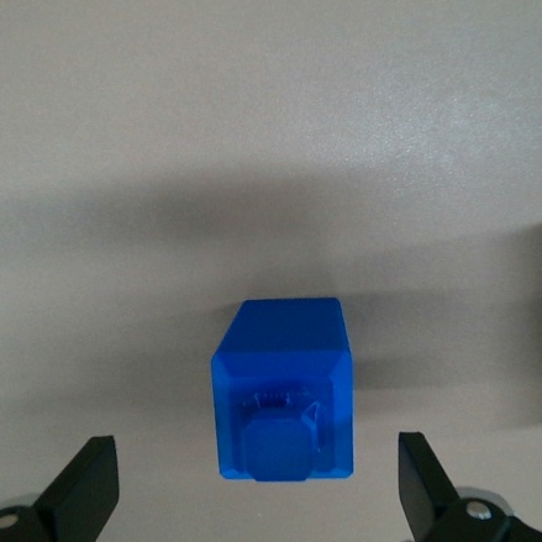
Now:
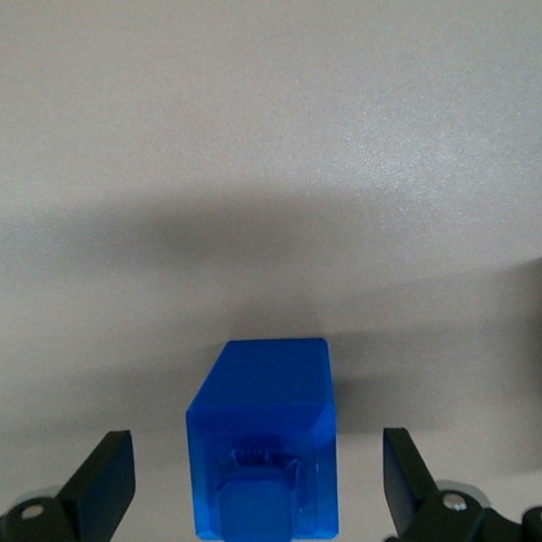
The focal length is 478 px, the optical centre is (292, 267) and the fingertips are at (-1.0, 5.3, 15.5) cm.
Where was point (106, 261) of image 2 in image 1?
[123, 229]
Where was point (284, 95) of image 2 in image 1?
[301, 60]
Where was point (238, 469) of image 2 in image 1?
[261, 411]
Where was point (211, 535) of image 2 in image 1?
[235, 472]
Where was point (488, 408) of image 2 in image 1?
[493, 365]
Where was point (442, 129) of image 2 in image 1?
[455, 94]
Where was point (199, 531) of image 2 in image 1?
[223, 470]
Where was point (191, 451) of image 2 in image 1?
[216, 395]
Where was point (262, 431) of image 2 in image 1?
[283, 376]
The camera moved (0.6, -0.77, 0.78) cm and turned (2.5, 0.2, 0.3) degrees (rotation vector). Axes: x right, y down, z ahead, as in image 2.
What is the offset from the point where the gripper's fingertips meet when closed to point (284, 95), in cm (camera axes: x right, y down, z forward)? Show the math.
Match in image 1: (301, 60)
Lens distortion: small
With the camera's turn undone = (301, 60) rotated by (-2.5, -0.2, -0.3) degrees = (298, 84)
Disparity in x = 298 − 284 = 14 px
Pixels from centre = 298 − 292 = 6 px
Depth = (focal length × move right − pixels from centre × move ahead) / disparity = (478 × 0.6 − 6 × 0.78) / 14 = (286.8 − 4.68) / 14 = 282.12 / 14 = 20.2 cm
Right of the camera = (x − centre x) × depth / focal length = (284 − 292) × 20.2 / 478 = -0.3 cm
Down from the camera = (y − centre y) × depth / focal length = (95 − 267) × 20.2 / 478 = -7.3 cm
From the fingertips = (right, down, depth) − fingertips = (-0.3, -7.3, 20.2) − (-1.0, 5.3, 15.5) = (0.7, -12.6, 4.7) cm
Between the fingers? no
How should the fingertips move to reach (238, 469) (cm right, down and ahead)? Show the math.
Match in image 1: (261, 411)
Lens distortion: small
With the camera's turn undone = (261, 411) rotated by (-2.5, -0.2, -0.3) degrees = (260, 434)
Disparity in y = 434 − 469 = -35 px
Pixels from centre = 434 − 267 = 167 px
Depth = (focal length × move down − pixels from centre × move ahead) / disparity = (478 × (-0.77) − 167 × 0.78) / (-35) = (-368.06 − 130.26) / (-35) = -498.32 / (-35) = 14.2 cm
Right of the camera = (x − centre x) × depth / focal length = (238 − 292) × 14.2 / 478 = -1.6 cm
Down from the camera = (y − centre y) × depth / focal length = (469 − 267) × 14.2 / 478 = 6.0 cm
From the fingertips = (right, down, depth) − fingertips = (-1.6, 6.0, 14.2) − (-1.0, 5.3, 15.5) = (-0.6, 0.7, -1.3) cm
Between the fingers? yes
